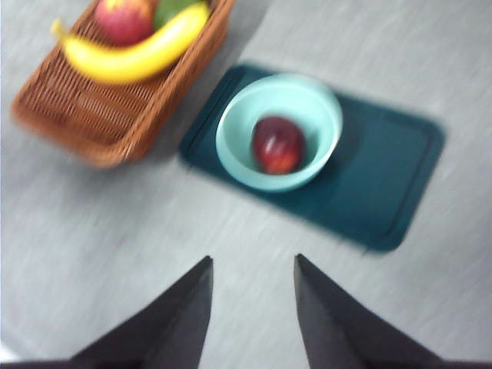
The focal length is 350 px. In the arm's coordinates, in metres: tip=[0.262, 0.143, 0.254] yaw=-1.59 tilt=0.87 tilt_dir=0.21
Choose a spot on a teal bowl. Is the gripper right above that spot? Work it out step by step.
Teal bowl: at (231, 147)
Where the gripper would land: (313, 323)
Error right in the image ≈ -0.067 m
Error up in the image ≈ 0.164 m
Image right, in the arm's axes = (cos(yaw), sin(yaw)) = (cos(-1.59), sin(-1.59)) = (-0.019, -1.000)
Image up, in the arm's axes = (-sin(yaw), cos(yaw)) = (1.000, -0.019)
Move = error right · image right + error up · image up = -0.067 · (-0.019, -1.000) + 0.164 · (1.000, -0.019) = (0.165, 0.064) m
Goal = tip + move = (0.262, 0.143) + (0.165, 0.064) = (0.427, 0.207) m
Distance to move = √(0.165² + 0.064²) = 0.177 m
Lined up (within 0.02 m)? 0.177 ≥ 0.02, so no
